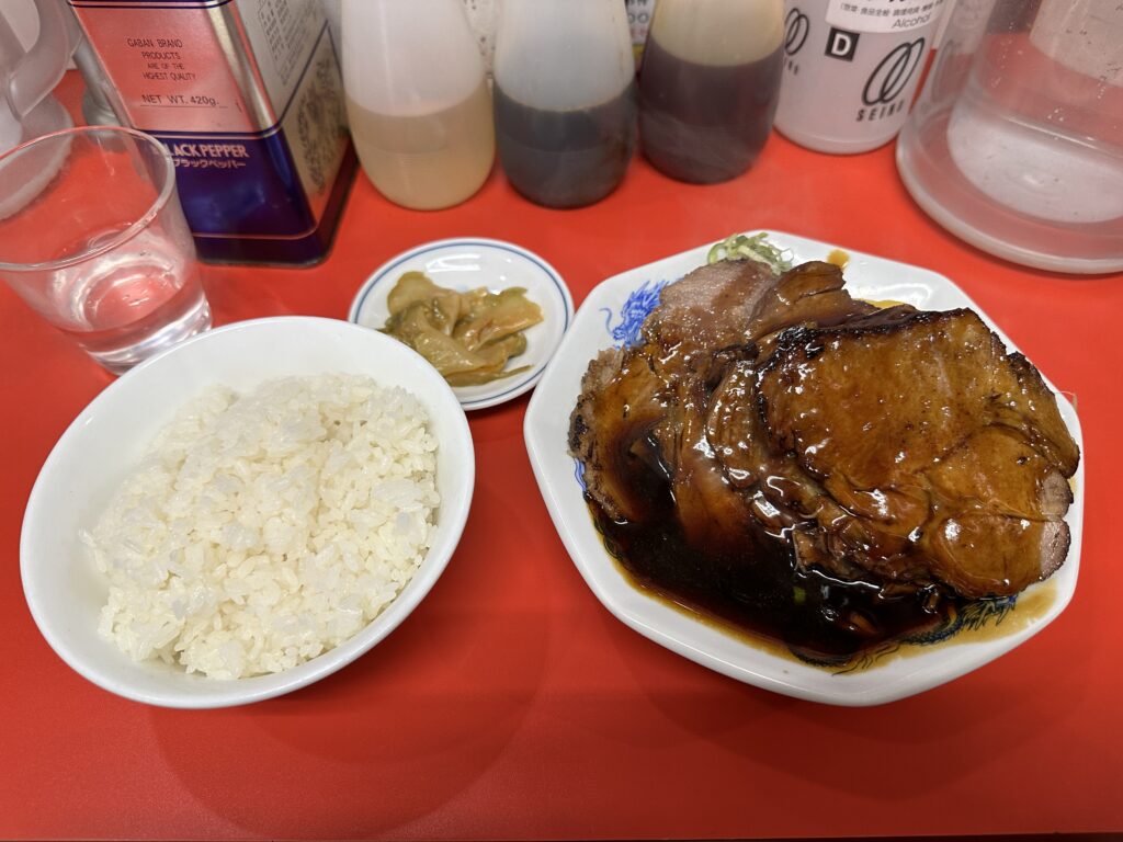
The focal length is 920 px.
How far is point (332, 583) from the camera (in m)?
0.325
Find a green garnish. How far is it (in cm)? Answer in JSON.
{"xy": [751, 251], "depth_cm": 42.1}
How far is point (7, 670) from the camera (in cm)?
36.0
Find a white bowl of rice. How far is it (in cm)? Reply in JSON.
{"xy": [246, 512], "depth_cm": 33.9}
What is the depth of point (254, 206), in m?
0.448
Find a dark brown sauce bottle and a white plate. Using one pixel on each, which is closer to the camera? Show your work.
Dark brown sauce bottle: pixel (705, 113), depth ≈ 46.5 cm
White plate: pixel (691, 632), depth ≈ 32.4 cm
Comparison: 32.4 < 46.5
Closer: white plate
